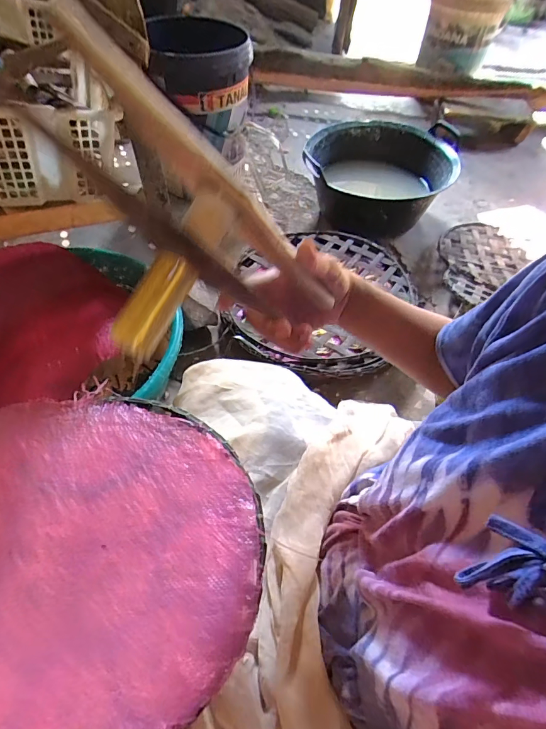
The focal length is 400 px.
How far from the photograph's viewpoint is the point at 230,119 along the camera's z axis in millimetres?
1023

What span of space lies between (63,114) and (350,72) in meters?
1.601

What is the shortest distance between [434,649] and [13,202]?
85.1cm

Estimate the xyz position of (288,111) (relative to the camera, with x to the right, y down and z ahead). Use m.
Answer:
(0.066, -1.084, 1.704)

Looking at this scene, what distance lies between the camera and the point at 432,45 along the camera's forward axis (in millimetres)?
1550

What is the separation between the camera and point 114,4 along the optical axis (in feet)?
1.922

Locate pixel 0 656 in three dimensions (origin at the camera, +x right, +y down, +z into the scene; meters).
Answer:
(-0.242, 0.259, 0.353)

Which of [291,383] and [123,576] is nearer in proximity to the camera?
[123,576]

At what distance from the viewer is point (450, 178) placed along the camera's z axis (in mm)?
1085

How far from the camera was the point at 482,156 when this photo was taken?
4.781 feet

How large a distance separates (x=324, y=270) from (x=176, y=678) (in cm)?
38.8

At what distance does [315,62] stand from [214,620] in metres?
2.020

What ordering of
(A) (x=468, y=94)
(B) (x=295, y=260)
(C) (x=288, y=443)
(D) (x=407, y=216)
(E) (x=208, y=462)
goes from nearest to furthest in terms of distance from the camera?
(B) (x=295, y=260) < (E) (x=208, y=462) < (C) (x=288, y=443) < (D) (x=407, y=216) < (A) (x=468, y=94)

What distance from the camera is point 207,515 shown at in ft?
1.403

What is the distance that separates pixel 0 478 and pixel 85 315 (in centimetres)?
42.0

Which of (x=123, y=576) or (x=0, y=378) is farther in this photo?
(x=0, y=378)

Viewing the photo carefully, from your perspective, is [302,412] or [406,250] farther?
[406,250]

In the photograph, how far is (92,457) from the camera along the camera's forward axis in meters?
0.464

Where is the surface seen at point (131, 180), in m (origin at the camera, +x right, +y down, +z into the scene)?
(-0.273, -0.353, 0.764)

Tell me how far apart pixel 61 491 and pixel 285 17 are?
261.0 centimetres

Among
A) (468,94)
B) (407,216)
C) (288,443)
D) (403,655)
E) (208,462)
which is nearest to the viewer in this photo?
(403,655)

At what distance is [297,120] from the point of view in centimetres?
165.8

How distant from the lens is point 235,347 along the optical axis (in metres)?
0.867
